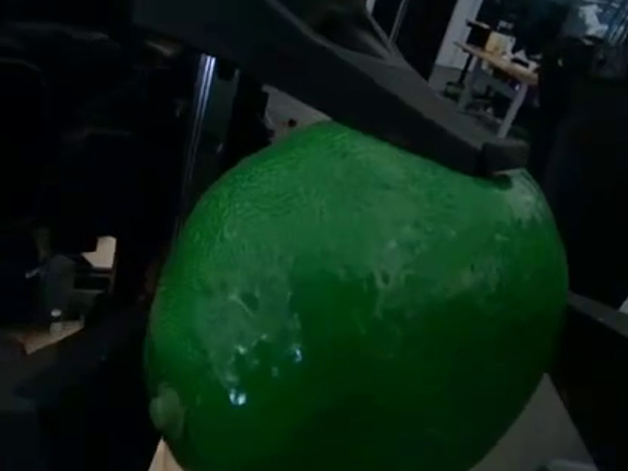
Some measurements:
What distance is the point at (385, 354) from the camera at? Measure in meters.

I'd say 0.067 m.

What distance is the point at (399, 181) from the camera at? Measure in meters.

I'd say 0.075 m.

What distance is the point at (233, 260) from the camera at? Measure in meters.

I'd say 0.073 m.

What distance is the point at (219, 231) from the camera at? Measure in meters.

I'd say 0.076 m.

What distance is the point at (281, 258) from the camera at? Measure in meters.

I'd say 0.071 m.

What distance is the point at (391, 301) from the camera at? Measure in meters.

I'd say 0.067 m.

